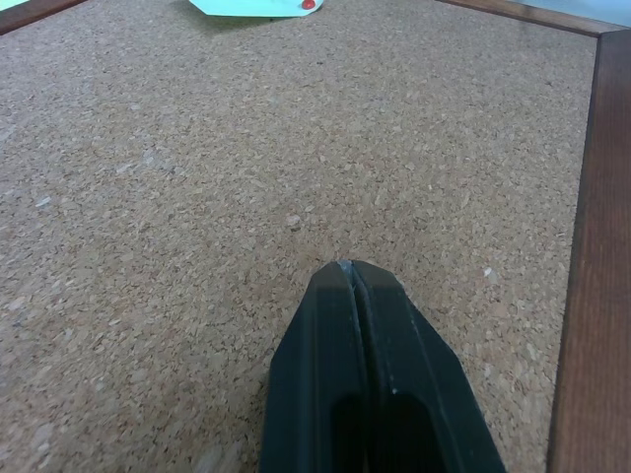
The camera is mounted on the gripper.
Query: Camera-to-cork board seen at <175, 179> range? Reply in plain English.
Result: Approximately 4.9 in.
